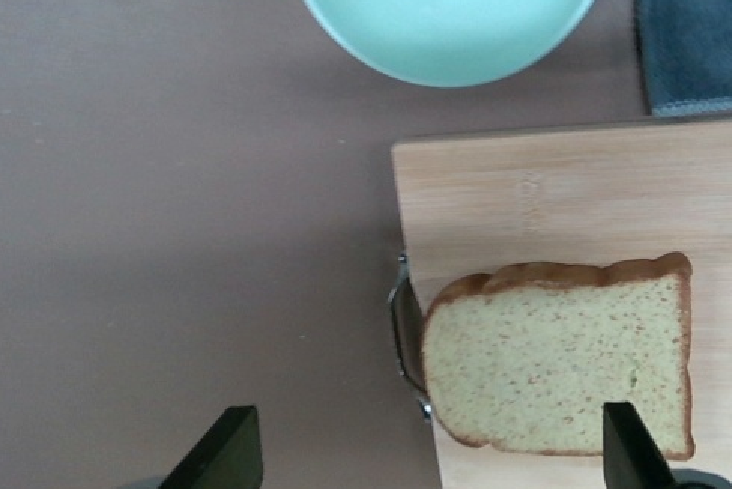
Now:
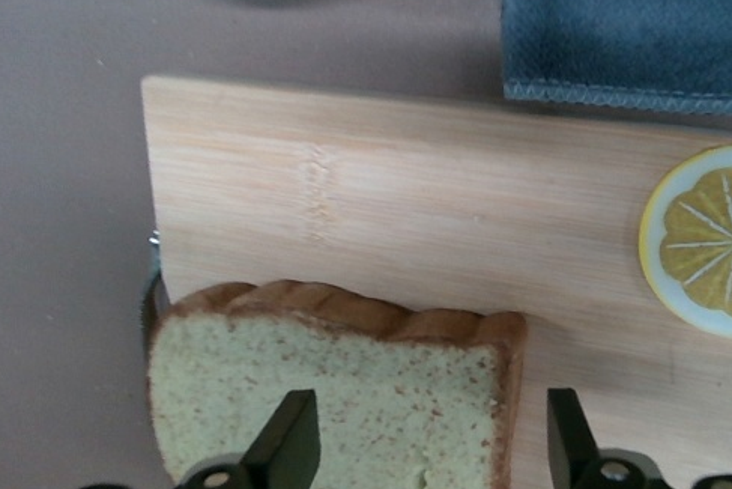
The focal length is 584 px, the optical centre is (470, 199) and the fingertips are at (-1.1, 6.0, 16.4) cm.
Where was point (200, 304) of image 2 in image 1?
[462, 291]
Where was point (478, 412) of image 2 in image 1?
[669, 320]
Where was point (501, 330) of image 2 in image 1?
[678, 262]
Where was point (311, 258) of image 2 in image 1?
[527, 246]
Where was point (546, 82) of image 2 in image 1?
[682, 102]
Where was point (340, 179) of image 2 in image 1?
[546, 189]
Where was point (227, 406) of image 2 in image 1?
[486, 359]
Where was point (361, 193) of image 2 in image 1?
[562, 195]
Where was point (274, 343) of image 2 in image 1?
[521, 306]
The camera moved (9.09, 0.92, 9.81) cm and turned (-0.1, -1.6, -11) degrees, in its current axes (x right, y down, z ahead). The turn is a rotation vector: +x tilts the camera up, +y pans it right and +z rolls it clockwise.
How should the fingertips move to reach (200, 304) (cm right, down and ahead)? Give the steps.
In image 1: (462, 291)
Lens distortion: small
Corrected for the turn = (462, 291) rotated by (0.1, 1.6, 11) degrees = (461, 288)
Disparity in x = 461 − 200 = 261 px
Pixels from centre = 461 − 470 = -9 px
Depth = (focal length × move right − pixels from centre × move ahead) ÷ disparity = (584 × 9.09 − (-9) × 9.81) ÷ 261 = (5308.56 − (-88.29)) ÷ 261 = 5396.85 ÷ 261 = 20.7 cm
Right of the camera ≈ -9.7 cm
Down from the camera ≈ 3.8 cm
From the fingertips = (right, down, depth) − fingertips = (-9.7, 3.8, 20.7) − (-1.1, 6.0, 16.4) = (-8.6, -2.2, 4.3) cm
If I closed now, would that point be between the fingertips? no
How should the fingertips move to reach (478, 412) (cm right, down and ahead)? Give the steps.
In image 1: (669, 320)
Lens distortion: small
Corrected for the turn = (669, 320) rotated by (0.1, 1.6, 11) degrees = (660, 358)
Disparity in x = 660 − 478 = 182 px
Pixels from centre = 660 − 470 = 190 px
Depth = (focal length × move right − pixels from centre × move ahead) ÷ disparity = (584 × 9.09 − 190 × 9.81) ÷ 182 = (5308.56 − 1863.9) ÷ 182 = 3444.66 ÷ 182 = 18.9 cm
Right of the camera = (x − centre x) × depth ÷ focal length = (478 − 470) × 18.9 ÷ 584 = 0.3 cm
Down from the camera = (y − centre y) × depth ÷ focal length = (412 − 199) × 18.9 ÷ 584 = 6.9 cm
From the fingertips = (right, down, depth) − fingertips = (0.3, 6.9, 18.9) − (-1.1, 6.0, 16.4) = (1.4, 0.9, 2.5) cm
If I closed now, would that point be between the fingertips? no
